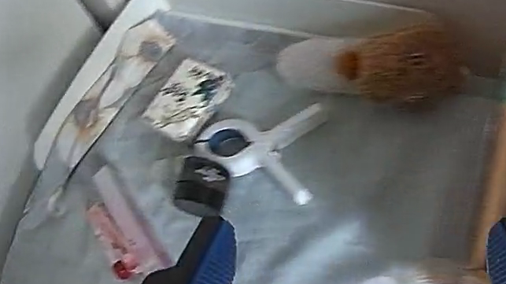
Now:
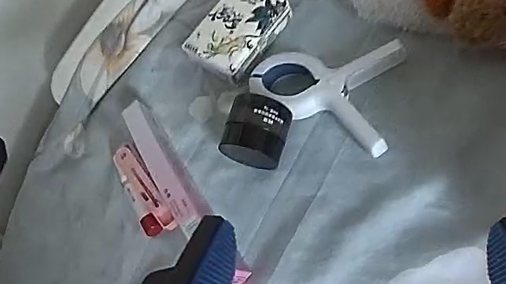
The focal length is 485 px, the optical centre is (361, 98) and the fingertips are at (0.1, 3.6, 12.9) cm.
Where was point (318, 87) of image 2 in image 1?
[251, 148]
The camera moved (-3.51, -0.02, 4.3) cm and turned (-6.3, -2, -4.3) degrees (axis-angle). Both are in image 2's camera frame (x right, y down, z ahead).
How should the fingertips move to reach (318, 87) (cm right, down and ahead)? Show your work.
In image 1: (251, 148)
Lens distortion: small
With the camera's turn undone = (251, 148) rotated by (6.3, 2, 4.3) degrees = (268, 87)
Disparity in x = 268 - 318 = -50 px
Pixels from centre = 268 - 361 = -93 px
Depth = (focal length × move right - pixels from centre × move ahead) / disparity = (485 × (-3.51) - (-93) × 4.3) / (-50) = (-1702.35 - (-399.9)) / (-50) = -1302.45 / (-50) = 26.0 cm
Right of the camera = (x - centre x) × depth / focal length = (318 - 361) × 26.0 / 485 = -2.3 cm
Down from the camera = (y - centre y) × depth / focal length = (87 - 98) × 26.0 / 485 = -0.6 cm
Offset = (right, down, depth) - fingertips = (-2.3, -0.6, 26.0) - (0.1, 3.6, 12.9) = (-2.4, -4.2, 13.1) cm
Between the fingers? no
